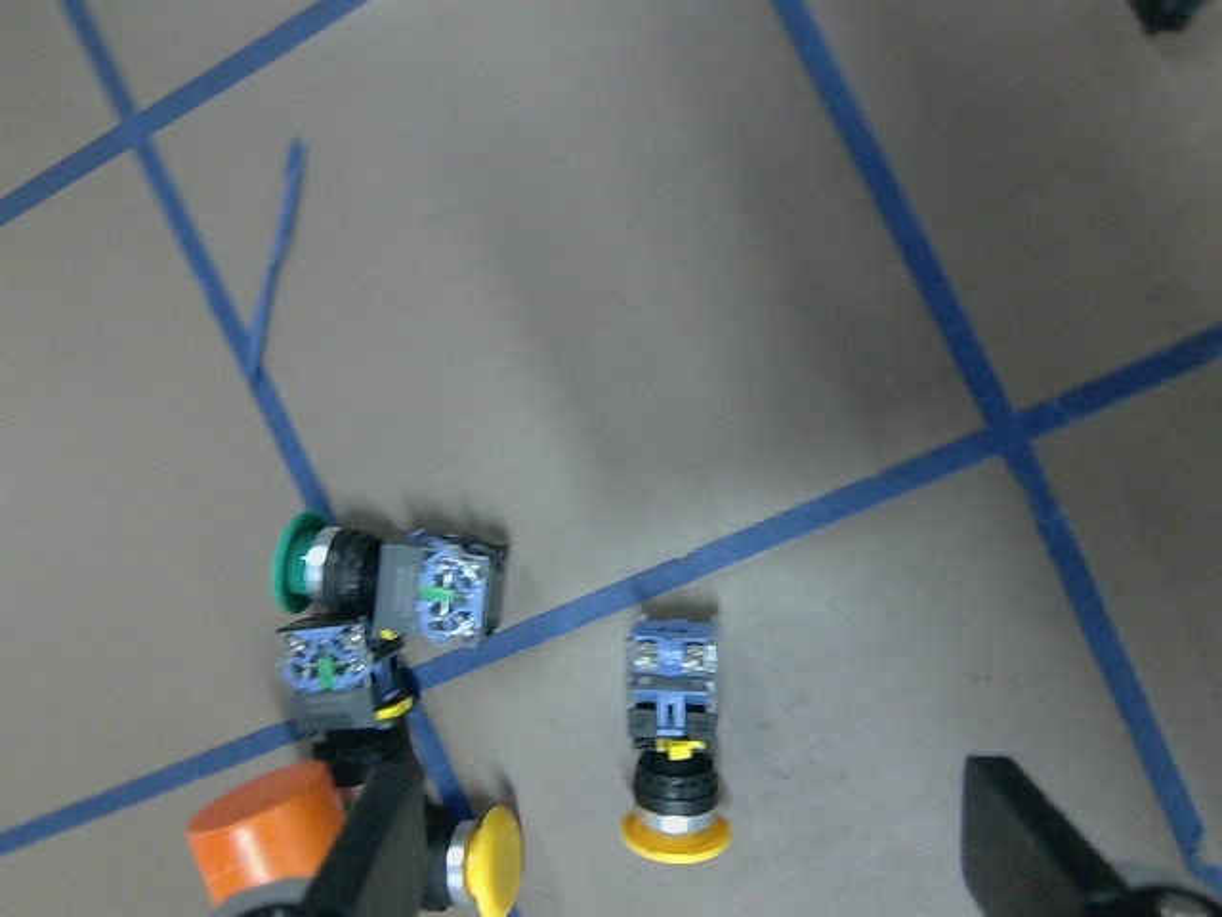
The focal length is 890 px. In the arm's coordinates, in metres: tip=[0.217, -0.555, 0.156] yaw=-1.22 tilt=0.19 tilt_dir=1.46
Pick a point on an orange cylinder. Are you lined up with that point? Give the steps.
Orange cylinder: at (270, 831)
Going straight down, the gripper lands at: (731, 606)
Gap right in the picture: about -0.143 m
Gap up in the picture: about -0.061 m
Picture right, in the arm's axes = (cos(yaw), sin(yaw)) = (cos(-1.22), sin(-1.22)) = (0.344, -0.939)
Picture up, in the arm's axes = (-sin(yaw), cos(yaw)) = (0.939, 0.344)
Move = gap right * picture right + gap up * picture up = -0.143 * (0.344, -0.939) + (-0.061) * (0.939, 0.344) = (-0.106, 0.113) m
New position = tip + move = (0.217, -0.555) + (-0.106, 0.113) = (0.111, -0.442) m
Distance to move = sqrt((-0.106)^2 + 0.113^2) = 0.155 m
Lined up (within 0.02 m)? 0.155 >= 0.02, so no
